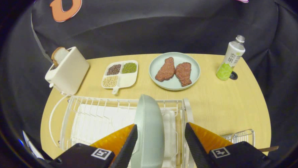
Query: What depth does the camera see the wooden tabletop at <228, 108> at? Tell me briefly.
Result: 11.9 inches, roughly.
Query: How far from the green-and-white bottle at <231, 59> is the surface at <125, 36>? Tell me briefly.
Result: Somewhere around 21.5 inches.
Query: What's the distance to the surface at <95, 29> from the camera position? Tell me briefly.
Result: Close to 19.6 inches.
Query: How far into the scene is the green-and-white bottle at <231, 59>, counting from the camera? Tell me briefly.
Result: About 10.8 inches.
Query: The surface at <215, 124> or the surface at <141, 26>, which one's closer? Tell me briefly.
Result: the surface at <215, 124>
